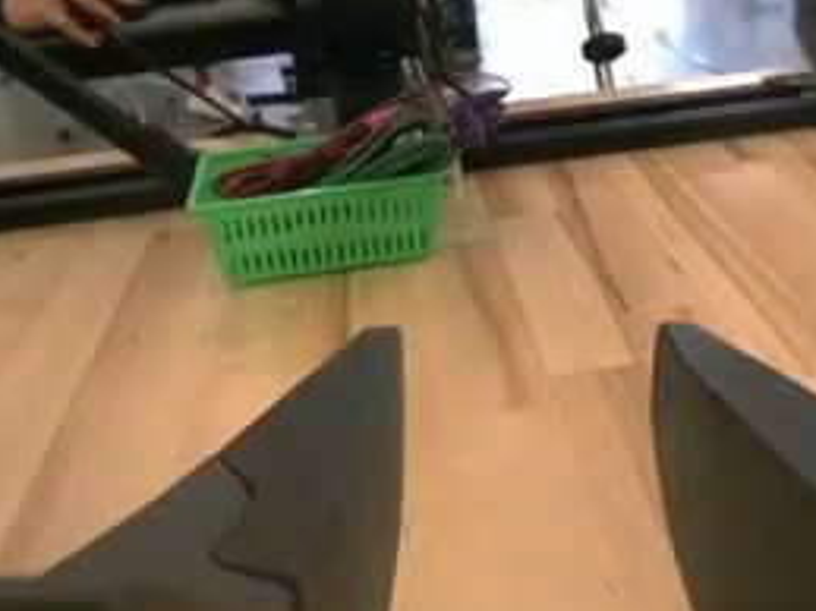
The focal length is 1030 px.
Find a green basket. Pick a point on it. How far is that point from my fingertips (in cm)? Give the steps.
Where the fingertips would meet: pixel (537, 365), depth ≈ 10.9 cm
Green basket: pixel (344, 228), depth ≈ 57.9 cm
Ahead = object depth - fingertip depth = 57.9 - 10.9 = 47.0 cm
Right of the fingertips ≈ -6.3 cm
Down from the fingertips ≈ 0.3 cm
Distance = sqrt(ahead^2 + right^2 + down^2) = sqrt(47.0^2 + (-6.3)^2 + 0.3^2) = 47.4 cm
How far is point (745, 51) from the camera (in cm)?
424.6
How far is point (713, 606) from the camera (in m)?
0.089
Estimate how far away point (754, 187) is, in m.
0.673
